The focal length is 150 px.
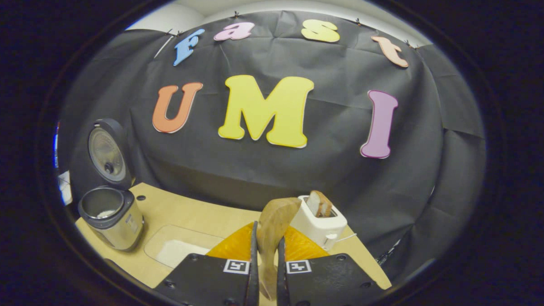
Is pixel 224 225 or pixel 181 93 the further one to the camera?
pixel 181 93

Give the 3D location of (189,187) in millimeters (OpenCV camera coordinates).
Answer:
(-420, 189, 652)

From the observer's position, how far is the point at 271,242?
0.294ft

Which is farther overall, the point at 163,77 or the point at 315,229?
the point at 163,77

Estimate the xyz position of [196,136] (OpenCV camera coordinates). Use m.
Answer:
(-0.338, -0.093, 0.606)

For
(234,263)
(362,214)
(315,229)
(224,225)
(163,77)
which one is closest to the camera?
(234,263)

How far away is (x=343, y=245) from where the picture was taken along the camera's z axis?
0.405 meters

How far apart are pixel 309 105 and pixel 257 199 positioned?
1.581ft

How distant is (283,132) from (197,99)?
17.33 inches

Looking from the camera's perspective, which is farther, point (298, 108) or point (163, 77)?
point (163, 77)

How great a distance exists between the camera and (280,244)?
0.086 metres

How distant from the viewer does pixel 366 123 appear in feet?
1.542

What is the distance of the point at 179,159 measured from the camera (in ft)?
2.046

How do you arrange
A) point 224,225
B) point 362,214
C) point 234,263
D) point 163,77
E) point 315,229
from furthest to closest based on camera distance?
1. point 163,77
2. point 362,214
3. point 224,225
4. point 315,229
5. point 234,263

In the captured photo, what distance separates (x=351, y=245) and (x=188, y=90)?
41.87 inches

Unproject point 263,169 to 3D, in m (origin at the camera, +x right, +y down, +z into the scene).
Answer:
(-0.033, 0.069, 0.575)

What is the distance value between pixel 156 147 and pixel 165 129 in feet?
0.423

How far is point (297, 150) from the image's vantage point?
1.781 feet

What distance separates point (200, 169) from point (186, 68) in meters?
0.648

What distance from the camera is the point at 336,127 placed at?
0.503 m

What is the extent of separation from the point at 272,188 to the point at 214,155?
11.47 inches

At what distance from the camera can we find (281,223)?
92 mm

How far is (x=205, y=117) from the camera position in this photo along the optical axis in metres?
0.597
